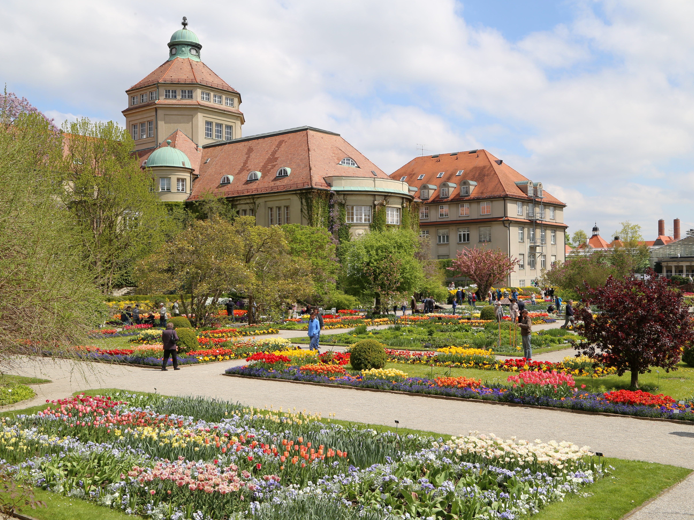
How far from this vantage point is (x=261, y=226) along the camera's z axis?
4355cm

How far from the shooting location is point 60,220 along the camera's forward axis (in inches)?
435

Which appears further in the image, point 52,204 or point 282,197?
point 282,197

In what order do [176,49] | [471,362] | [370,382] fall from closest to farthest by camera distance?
[370,382], [471,362], [176,49]

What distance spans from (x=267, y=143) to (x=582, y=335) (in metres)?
45.4

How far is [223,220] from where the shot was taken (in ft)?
101

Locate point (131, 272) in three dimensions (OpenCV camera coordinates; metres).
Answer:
(-12.96, 0.75, 35.25)

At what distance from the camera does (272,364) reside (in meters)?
16.5

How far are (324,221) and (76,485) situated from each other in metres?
41.8

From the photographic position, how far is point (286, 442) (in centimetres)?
805

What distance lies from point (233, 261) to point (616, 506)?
22562 millimetres

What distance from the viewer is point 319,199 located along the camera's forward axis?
48.5m

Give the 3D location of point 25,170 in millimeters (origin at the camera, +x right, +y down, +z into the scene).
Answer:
(-5622, -1568, 10214)

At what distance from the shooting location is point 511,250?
66.3 m

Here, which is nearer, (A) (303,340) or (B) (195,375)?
(B) (195,375)

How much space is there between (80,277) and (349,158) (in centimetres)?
4358

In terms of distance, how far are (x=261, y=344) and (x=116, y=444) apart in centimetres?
1320

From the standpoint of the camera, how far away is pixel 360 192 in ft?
162

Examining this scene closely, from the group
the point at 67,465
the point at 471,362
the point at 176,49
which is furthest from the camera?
the point at 176,49

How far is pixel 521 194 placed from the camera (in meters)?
67.7

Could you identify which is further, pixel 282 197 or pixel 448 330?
pixel 282 197

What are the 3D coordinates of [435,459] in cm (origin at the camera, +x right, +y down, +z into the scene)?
(113, 257, 757)

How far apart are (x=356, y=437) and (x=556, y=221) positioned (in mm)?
71369
